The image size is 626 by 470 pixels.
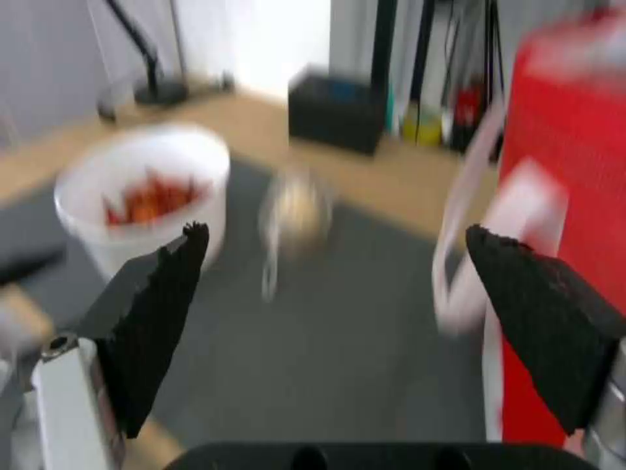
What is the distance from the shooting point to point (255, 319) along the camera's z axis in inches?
17.43

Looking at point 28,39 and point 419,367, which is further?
point 28,39

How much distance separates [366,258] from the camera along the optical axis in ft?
1.71

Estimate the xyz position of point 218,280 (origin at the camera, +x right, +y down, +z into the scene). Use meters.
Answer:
(-0.147, 0.049, 0.487)

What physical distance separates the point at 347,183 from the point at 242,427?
42.6 cm

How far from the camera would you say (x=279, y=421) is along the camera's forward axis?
35.4 centimetres

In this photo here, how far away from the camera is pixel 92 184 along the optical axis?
0.50 metres

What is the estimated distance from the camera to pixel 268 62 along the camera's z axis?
0.89 m

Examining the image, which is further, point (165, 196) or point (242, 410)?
point (165, 196)

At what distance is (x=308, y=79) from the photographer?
77.8 cm

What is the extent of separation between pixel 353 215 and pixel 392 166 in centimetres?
18.1

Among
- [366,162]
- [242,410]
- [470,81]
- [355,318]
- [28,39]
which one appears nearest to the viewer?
[242,410]

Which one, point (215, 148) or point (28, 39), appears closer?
point (215, 148)

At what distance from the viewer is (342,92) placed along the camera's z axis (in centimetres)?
73.5

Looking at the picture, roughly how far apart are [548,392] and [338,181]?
1.956 ft

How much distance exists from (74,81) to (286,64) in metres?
0.78

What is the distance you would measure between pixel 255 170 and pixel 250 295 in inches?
11.40

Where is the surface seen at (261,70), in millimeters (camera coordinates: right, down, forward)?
(-149, -362, 910)

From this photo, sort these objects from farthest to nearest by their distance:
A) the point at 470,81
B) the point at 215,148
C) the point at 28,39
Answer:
1. the point at 470,81
2. the point at 28,39
3. the point at 215,148

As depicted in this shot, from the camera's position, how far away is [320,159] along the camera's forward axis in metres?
0.73

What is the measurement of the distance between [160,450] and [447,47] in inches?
73.23

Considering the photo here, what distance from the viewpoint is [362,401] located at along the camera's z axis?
14.48 inches

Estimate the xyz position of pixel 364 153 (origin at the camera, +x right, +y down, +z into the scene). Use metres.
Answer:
(0.113, -0.139, 0.702)
